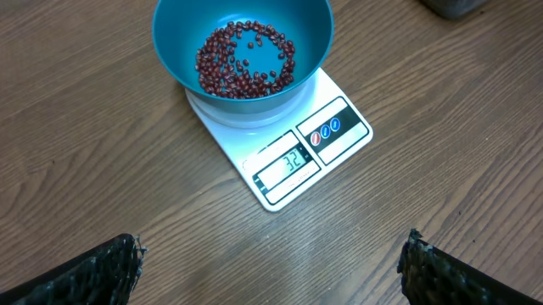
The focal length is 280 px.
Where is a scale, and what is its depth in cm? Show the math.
Position in the image: (285, 144)
Edge pixels: (226, 155), (330, 79)
Size in the image = sqrt((330 - 226)**2 + (155 - 79)**2) = 129 px
Physical size ~ 15.0 cm
Depth = focal length * physical size / size in the image = 280 * 15.0 / 129 = 32.6 cm
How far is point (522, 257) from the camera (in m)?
0.289
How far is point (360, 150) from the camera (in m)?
0.322
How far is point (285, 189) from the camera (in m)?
0.291
